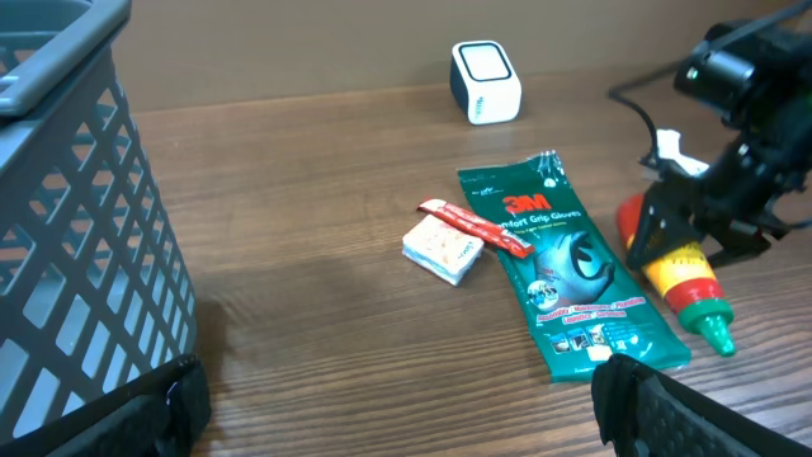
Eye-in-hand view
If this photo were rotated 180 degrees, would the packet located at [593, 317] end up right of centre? no
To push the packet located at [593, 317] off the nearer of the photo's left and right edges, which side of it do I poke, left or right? left
